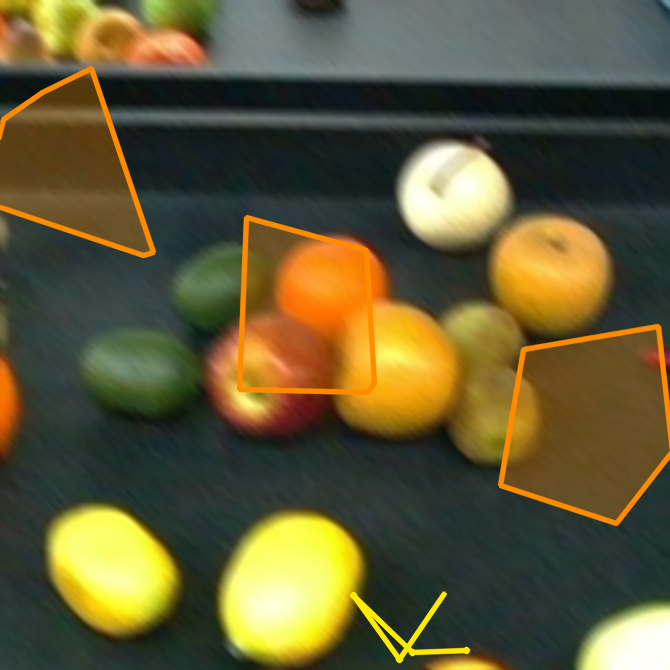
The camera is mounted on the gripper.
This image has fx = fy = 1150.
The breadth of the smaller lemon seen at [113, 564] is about 3.0 inches.
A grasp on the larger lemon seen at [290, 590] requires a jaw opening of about 2.6 inches.
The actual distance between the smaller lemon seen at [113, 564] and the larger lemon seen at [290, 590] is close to 3.7 inches.
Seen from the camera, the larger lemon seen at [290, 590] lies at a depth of 22.8 inches.
